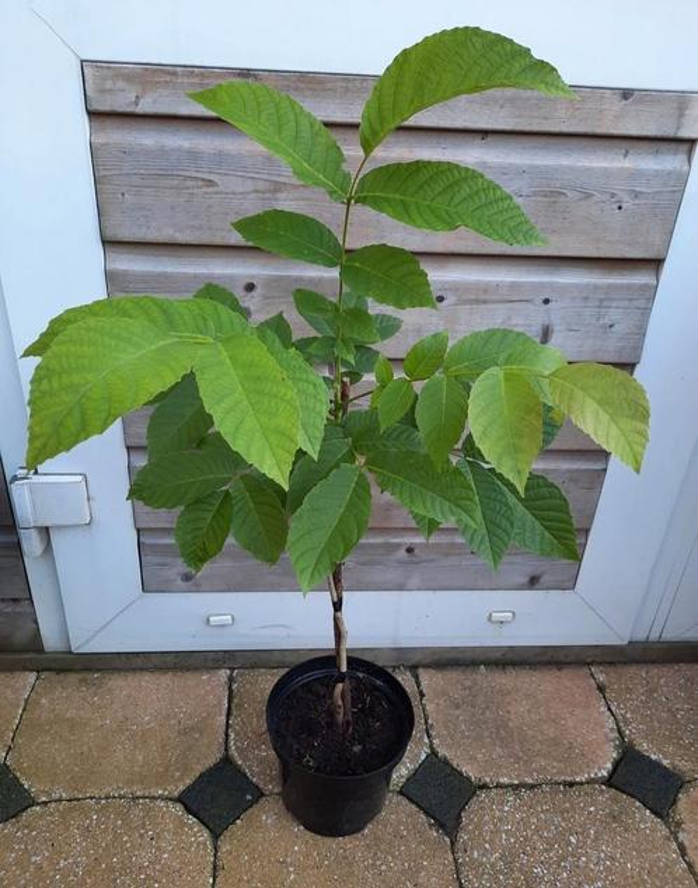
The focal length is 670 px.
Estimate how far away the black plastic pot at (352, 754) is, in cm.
122.5
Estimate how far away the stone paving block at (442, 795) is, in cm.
133.1
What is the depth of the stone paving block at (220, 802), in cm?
130.2
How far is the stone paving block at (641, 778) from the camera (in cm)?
137.0
